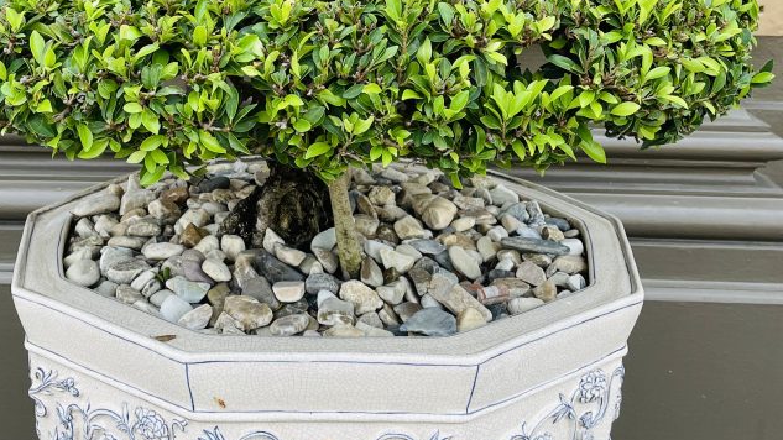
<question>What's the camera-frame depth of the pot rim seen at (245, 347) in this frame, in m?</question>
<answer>approx. 1.493 meters</answer>
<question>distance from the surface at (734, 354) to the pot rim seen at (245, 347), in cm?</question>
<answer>approx. 93.5 centimeters</answer>
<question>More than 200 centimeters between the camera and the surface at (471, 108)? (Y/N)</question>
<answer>N</answer>
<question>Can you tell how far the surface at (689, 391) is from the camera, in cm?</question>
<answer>approx. 209.5 centimeters</answer>
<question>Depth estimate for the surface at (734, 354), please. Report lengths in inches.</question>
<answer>approx. 81.9 inches</answer>
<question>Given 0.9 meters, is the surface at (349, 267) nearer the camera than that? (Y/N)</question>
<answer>N</answer>
